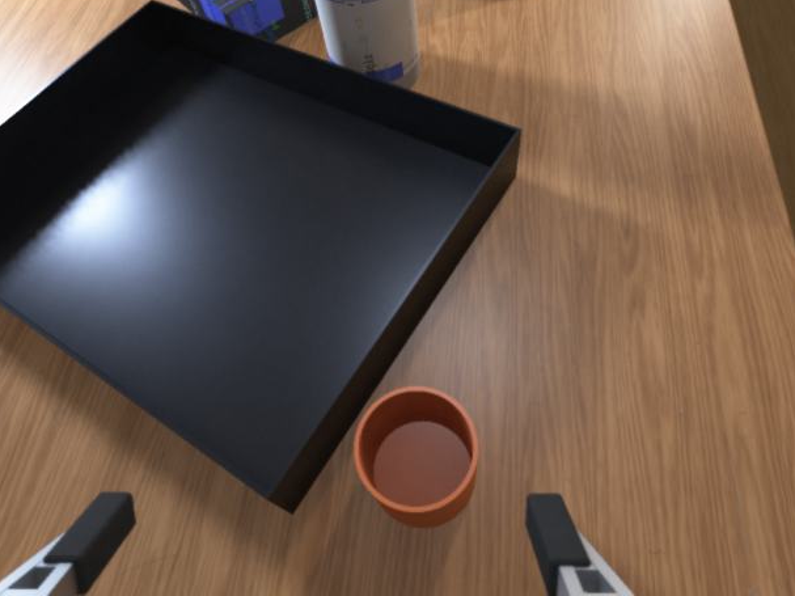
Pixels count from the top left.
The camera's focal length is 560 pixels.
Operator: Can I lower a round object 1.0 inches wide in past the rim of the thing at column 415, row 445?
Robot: yes
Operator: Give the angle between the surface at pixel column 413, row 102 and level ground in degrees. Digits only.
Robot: 90
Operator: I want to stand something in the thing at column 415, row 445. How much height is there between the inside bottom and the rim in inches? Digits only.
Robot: 1.8
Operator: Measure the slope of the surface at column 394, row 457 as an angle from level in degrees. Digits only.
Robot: 0
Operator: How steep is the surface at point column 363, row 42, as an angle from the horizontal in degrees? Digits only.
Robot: 90
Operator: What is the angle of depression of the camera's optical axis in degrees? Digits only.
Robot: 61
